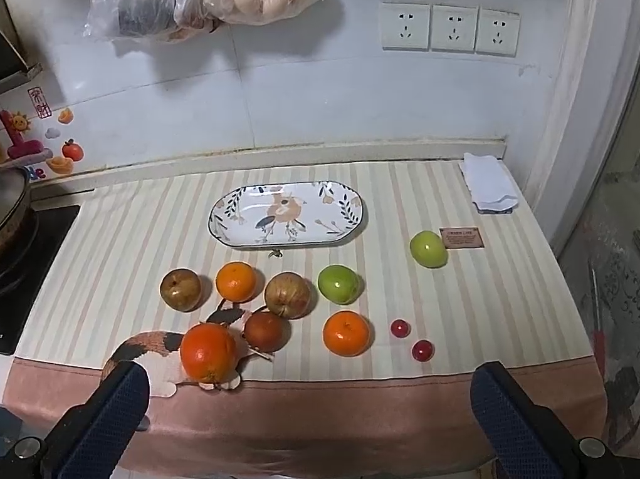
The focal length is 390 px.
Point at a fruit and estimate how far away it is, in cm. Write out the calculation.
Position in the image: (237, 281)
Edges: (216, 278), (257, 285)
Size in the image = √((257 − 216)² + (285 − 278)²) = 42 px
Real size ≈ 6.5 cm
Distance = focal length × real size / size in the image = 390 × 6.5 / 42 = 60.4 cm
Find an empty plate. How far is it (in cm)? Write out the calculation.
Position in the image: (221, 217)
Edges: (208, 220), (366, 211)
Size in the image = √((366 − 208)² + (220 − 211)²) = 158 px
Real size ≈ 28.2 cm
Distance = focal length × real size / size in the image = 390 × 28.2 / 158 = 69.6 cm
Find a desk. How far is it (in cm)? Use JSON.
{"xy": [124, 278], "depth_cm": 64.4}
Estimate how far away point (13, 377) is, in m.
0.513
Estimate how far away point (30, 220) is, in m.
0.673
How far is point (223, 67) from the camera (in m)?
0.646
